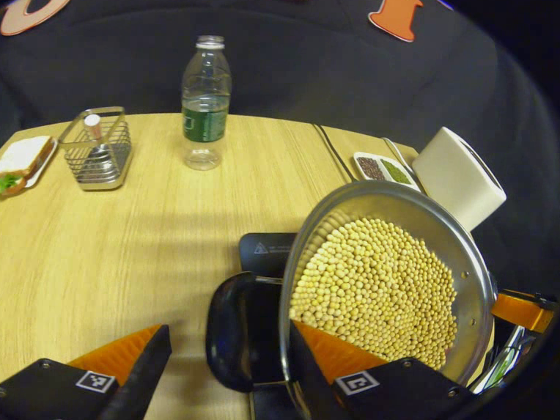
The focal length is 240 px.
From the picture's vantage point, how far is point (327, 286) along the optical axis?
0.195 meters

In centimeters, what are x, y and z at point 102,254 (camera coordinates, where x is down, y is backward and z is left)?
(6.0, -21.3, 20.7)

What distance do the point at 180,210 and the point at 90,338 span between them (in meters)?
0.216

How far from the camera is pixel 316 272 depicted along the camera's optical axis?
0.198 m

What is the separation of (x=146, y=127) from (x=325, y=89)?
422 mm

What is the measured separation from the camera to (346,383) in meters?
0.067

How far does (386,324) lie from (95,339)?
30.0 centimetres

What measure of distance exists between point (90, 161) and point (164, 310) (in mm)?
258

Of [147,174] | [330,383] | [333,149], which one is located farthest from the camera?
[333,149]

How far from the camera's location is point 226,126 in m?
0.463

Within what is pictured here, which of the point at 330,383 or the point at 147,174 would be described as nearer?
the point at 330,383

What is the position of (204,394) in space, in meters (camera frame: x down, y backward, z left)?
(0.208, -0.154, 0.059)

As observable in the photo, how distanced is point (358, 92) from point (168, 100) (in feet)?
1.569

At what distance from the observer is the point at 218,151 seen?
0.349m

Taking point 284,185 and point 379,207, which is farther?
point 284,185

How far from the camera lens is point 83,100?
15.06 inches

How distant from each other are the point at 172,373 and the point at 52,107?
75.1 cm

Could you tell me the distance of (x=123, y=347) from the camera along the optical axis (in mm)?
86

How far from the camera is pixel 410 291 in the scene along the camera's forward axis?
0.220 metres

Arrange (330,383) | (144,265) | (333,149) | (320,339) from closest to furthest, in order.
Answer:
1. (330,383)
2. (320,339)
3. (144,265)
4. (333,149)

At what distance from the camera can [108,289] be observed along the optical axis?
19.0 centimetres

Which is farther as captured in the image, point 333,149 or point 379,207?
point 333,149

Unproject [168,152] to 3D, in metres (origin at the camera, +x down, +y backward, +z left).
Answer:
(-0.119, -0.364, 0.188)
